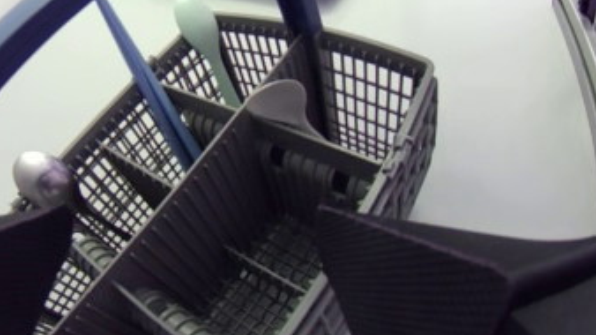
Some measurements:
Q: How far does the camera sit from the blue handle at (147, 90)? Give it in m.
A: Close to 0.198 m.
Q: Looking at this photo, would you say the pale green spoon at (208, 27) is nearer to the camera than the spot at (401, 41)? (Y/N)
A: Y
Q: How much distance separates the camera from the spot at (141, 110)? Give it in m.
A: Estimated at 0.218 m.
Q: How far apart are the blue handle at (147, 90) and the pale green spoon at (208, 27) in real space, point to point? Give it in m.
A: Straight line: 0.058 m.
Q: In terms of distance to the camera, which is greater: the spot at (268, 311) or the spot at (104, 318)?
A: I'd go with the spot at (268, 311).
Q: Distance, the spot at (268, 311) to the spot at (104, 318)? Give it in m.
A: Roughly 0.104 m in a straight line.
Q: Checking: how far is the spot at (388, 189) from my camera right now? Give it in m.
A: 0.162 m from the camera.
